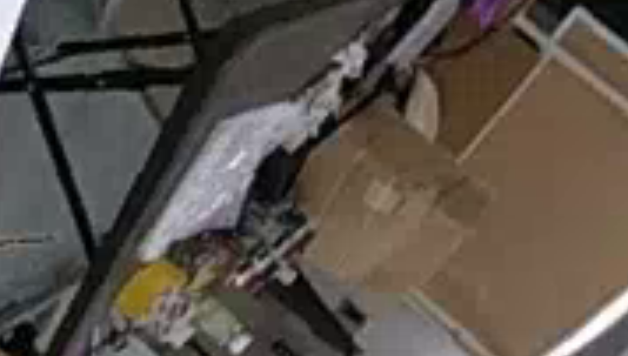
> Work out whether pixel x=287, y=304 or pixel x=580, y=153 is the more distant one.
Pixel x=287, y=304.
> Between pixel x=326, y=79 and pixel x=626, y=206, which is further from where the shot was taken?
Pixel x=626, y=206.
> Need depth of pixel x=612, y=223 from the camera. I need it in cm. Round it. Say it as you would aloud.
Three hundred one centimetres.
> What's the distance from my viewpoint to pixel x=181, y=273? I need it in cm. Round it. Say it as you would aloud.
One hundred twenty-two centimetres.
